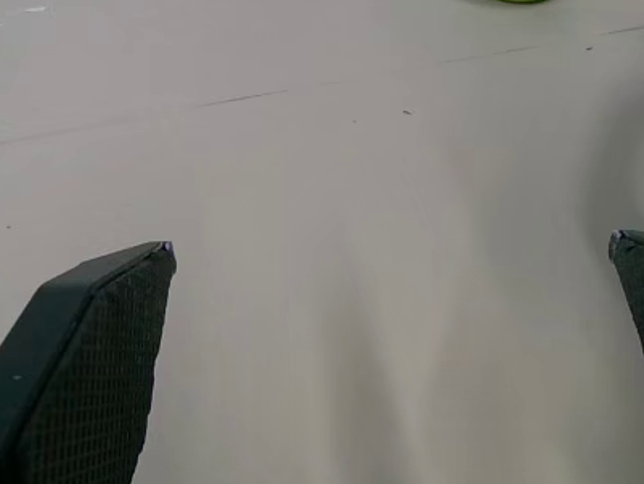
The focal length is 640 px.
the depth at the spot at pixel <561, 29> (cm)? 36.4 centimeters
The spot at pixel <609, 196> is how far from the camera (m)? 0.251 meters
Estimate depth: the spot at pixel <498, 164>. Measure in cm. 27.2 centimeters
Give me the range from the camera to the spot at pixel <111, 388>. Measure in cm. 7.7 centimeters
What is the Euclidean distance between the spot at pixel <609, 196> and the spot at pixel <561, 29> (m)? 0.158 meters
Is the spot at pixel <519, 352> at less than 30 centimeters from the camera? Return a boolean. true
